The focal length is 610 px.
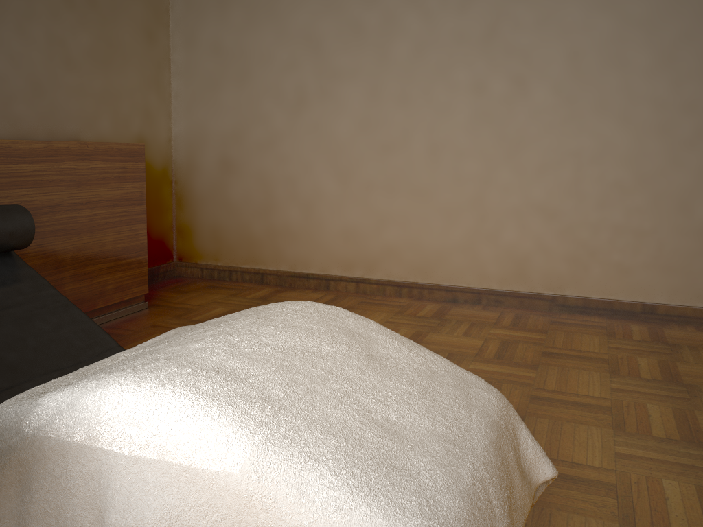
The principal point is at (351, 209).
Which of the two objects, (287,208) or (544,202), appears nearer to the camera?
(544,202)

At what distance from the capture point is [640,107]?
3.05 m

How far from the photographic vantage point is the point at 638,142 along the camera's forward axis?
306 cm

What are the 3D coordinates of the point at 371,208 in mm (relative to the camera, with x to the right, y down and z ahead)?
(117, -4, 3629)

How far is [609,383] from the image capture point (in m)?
2.26

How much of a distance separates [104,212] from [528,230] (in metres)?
2.20

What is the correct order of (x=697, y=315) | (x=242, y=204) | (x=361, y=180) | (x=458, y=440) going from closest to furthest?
(x=458, y=440) → (x=697, y=315) → (x=361, y=180) → (x=242, y=204)

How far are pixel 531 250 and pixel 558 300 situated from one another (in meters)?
0.30

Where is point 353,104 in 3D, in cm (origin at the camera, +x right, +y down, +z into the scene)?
(1, -62, 361)

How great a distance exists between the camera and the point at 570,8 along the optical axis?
3.13m

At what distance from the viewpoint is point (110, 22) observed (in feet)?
11.7

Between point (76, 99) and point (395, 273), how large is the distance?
2.05m

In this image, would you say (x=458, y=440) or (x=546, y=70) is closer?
(x=458, y=440)

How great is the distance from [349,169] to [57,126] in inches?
64.1

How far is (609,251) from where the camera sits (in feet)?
10.4

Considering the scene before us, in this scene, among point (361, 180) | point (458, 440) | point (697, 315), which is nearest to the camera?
point (458, 440)

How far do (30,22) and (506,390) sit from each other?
2.84 m

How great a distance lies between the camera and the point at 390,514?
0.78 meters

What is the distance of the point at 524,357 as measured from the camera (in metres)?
2.55

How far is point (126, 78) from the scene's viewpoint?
369 cm

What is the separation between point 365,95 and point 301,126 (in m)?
0.46

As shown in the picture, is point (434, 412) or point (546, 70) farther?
point (546, 70)

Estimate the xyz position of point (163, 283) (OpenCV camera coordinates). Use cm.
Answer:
(-122, 49, 393)
